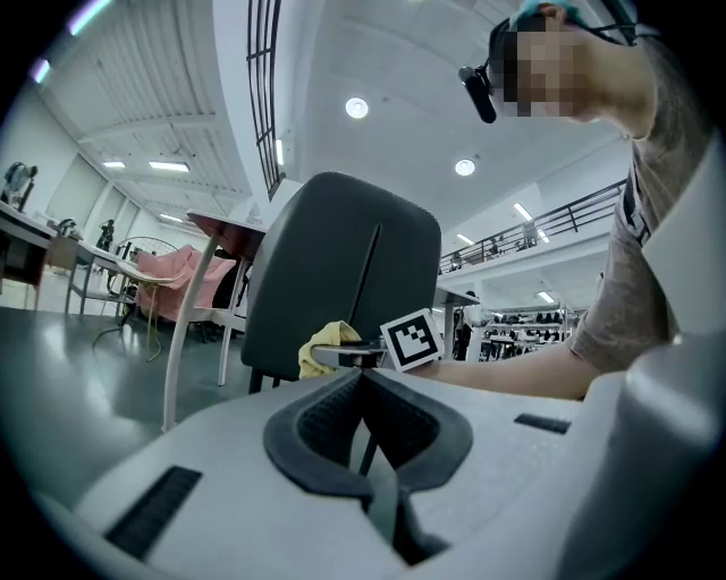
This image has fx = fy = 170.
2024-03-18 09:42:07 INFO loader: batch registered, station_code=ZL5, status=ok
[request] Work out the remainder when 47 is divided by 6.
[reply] The remainder is 5, because 6 times 7 is 42 and 47 minus 42 is 5.
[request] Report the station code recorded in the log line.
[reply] ZL5
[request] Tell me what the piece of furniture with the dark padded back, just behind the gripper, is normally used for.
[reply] Sitting on
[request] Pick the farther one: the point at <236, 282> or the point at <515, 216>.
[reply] Looking at the point at <236, 282> and the point at <515, 216>, the one further back is the point at <515, 216>.
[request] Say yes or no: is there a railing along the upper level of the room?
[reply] Yes
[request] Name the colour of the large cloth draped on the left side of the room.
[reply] Pink
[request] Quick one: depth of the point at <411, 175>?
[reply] Looking through the camera, the point at <411, 175> is about 5.26 metres away.
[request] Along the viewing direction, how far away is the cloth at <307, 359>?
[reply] The depth at the cloth at <307, 359> is 0.26 metres.
